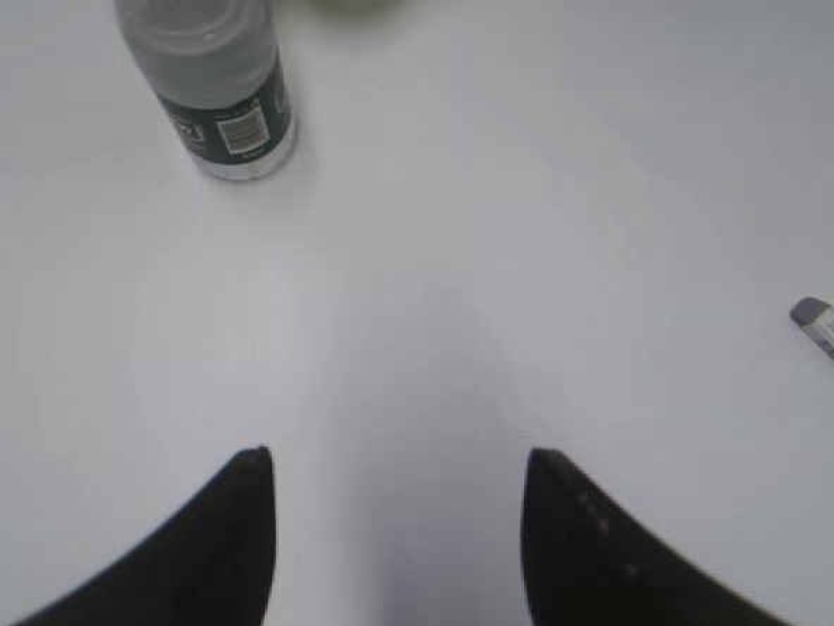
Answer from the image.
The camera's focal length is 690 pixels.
> How much should the end effector move right or left, up or down, and forward or back to get to the bottle? In centimetres, please.
7.3 centimeters left, 7.2 centimeters up, 19.0 centimeters forward
